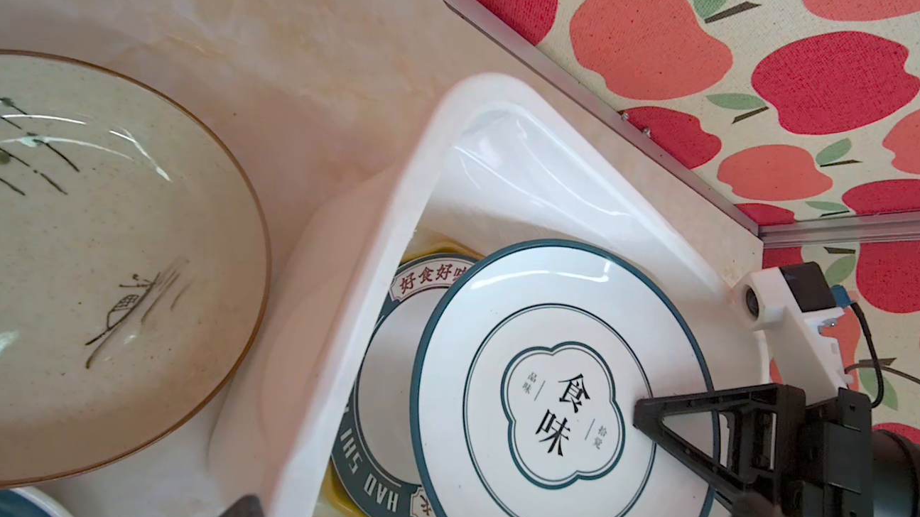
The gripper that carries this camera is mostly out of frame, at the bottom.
camera-to-cream plant-print plate at (x=48, y=240) distance (inches) ... 9.0
camera-to-lettered plate at (x=375, y=453) distance (inches) ... 12.1
camera-to-white plate at (x=574, y=515) distance (inches) ... 9.4
lateral move to align with the cream plant-print plate at (x=48, y=240) (inches; use signs: + is left) ... +8.6
the white plate at (x=574, y=515) alignment move from the tool axis (inches; count left and up as positive) ... [-1.4, -5.2]
the lettered plate at (x=375, y=453) left or right of hand ... left
